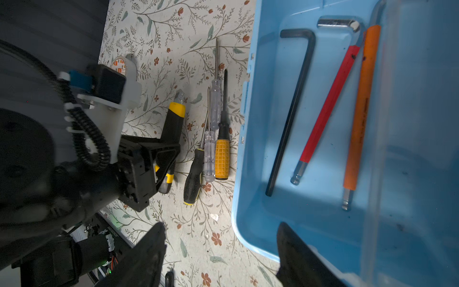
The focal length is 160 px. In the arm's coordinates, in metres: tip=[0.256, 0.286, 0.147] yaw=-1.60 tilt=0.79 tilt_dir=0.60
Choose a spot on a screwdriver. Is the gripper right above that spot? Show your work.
Screwdriver: pixel (222, 148)
Where the gripper would land: (271, 196)
Error right in the image ≈ -0.065 m
Error up in the image ≈ 0.058 m
Image right, in the arm's axes = (cos(yaw), sin(yaw)) = (cos(-1.60), sin(-1.60)) = (-0.029, -1.000)
Image up, in the arm's axes = (-sin(yaw), cos(yaw)) = (1.000, -0.029)
Move = error right × image right + error up × image up = -0.065 × (-0.029, -1.000) + 0.058 × (1.000, -0.029) = (0.060, 0.063) m
Target = tip + move = (0.256, 0.286) + (0.060, 0.063) = (0.316, 0.349) m
Length of the move = √(0.060² + 0.063²) = 0.087 m
Lined up (within 0.02 m)? 0.087 ≥ 0.02, so no
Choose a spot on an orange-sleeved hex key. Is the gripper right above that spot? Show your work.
Orange-sleeved hex key: pixel (372, 39)
Where the gripper would land: (271, 196)
Error right in the image ≈ 0.110 m
Error up in the image ≈ 0.153 m
Image right, in the arm's axes = (cos(yaw), sin(yaw)) = (cos(-1.60), sin(-1.60)) = (-0.029, -1.000)
Image up, in the arm's axes = (-sin(yaw), cos(yaw)) = (1.000, -0.029)
Move = error right × image right + error up × image up = 0.110 × (-0.029, -1.000) + 0.153 × (1.000, -0.029) = (0.150, -0.114) m
Target = tip + move = (0.256, 0.286) + (0.150, -0.114) = (0.406, 0.172) m
Length of the move = √(0.150² + (-0.114)²) = 0.188 m
Lined up (within 0.02 m)? 0.188 ≥ 0.02, so no
